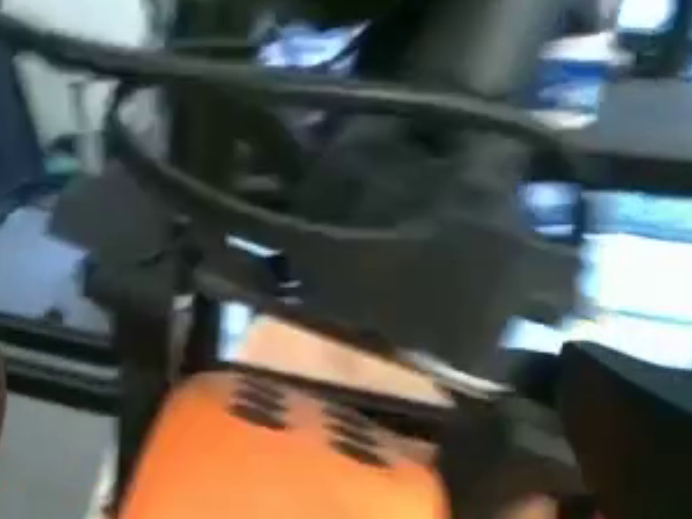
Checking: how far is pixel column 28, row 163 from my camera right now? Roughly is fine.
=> 9 feet
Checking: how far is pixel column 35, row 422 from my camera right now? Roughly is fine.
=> 6 feet
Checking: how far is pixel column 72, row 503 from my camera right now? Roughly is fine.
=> 5 feet
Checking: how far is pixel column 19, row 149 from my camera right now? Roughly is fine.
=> 9 feet
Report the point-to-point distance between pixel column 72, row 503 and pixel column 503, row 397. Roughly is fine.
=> 5 feet
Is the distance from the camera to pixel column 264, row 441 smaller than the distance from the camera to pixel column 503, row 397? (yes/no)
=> yes
